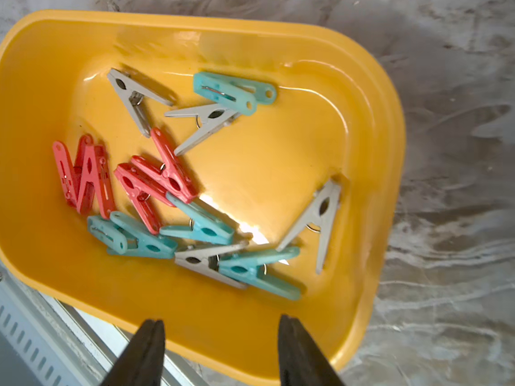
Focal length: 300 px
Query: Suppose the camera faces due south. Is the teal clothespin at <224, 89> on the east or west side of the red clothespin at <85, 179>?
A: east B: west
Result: B
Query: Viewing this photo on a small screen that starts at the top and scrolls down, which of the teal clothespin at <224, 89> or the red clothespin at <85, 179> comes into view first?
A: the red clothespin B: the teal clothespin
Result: B
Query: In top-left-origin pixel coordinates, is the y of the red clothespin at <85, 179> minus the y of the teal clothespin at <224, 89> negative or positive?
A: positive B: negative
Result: A
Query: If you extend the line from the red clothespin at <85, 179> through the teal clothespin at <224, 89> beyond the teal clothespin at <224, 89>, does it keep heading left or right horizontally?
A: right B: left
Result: A
